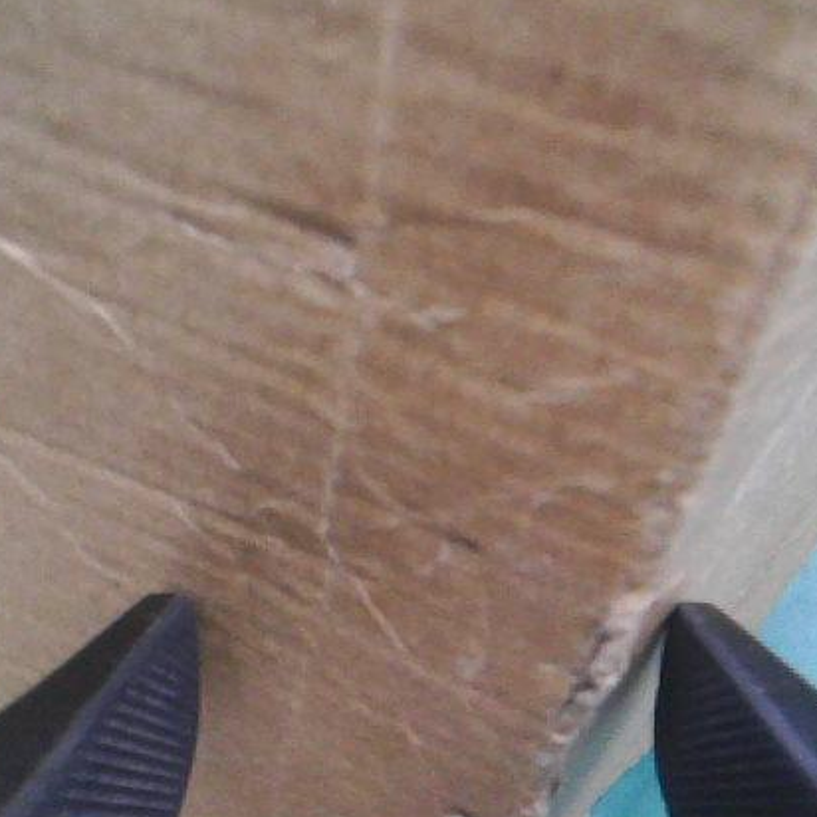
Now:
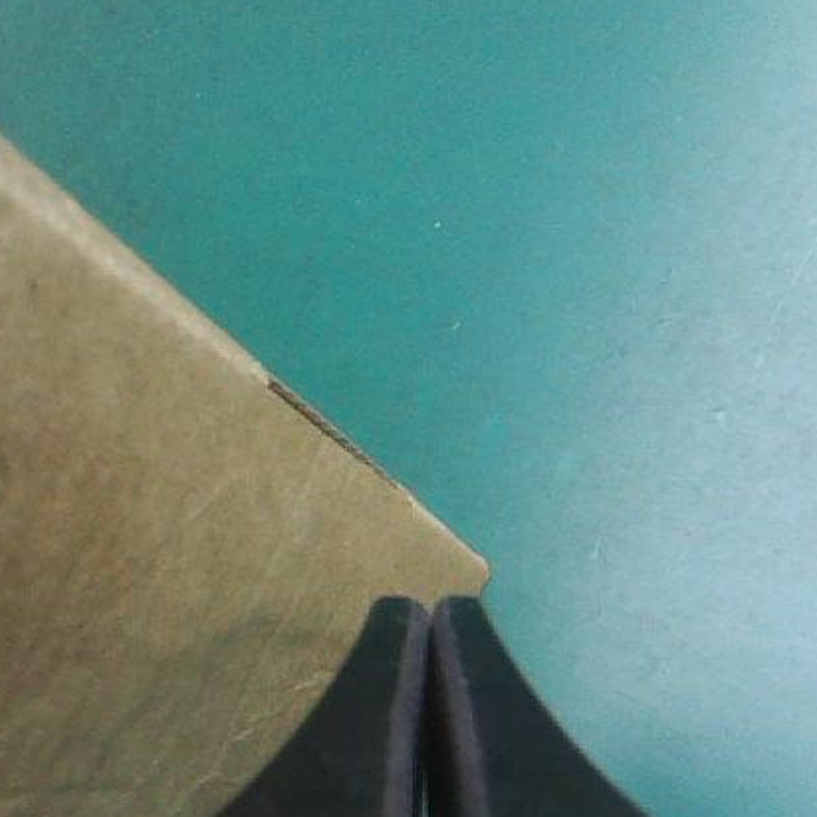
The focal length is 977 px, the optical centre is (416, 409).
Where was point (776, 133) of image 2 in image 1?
out of view
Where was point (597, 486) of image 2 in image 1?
out of view
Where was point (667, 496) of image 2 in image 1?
out of view
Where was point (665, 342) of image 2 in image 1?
out of view
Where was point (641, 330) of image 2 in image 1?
out of view
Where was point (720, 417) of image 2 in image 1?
out of view
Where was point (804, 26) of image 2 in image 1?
out of view
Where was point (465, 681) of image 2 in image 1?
on the gripper
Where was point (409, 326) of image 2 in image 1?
hidden
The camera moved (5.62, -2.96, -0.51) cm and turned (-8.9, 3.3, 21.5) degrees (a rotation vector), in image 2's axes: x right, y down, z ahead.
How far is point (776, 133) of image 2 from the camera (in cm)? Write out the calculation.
Same point in image 1: out of view, so can't triangulate
Estimated depth ≈ 24.0 cm
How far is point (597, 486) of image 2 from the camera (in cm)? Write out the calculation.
Same point in image 1: out of view, so can't triangulate
Estimated depth ≈ 22.8 cm
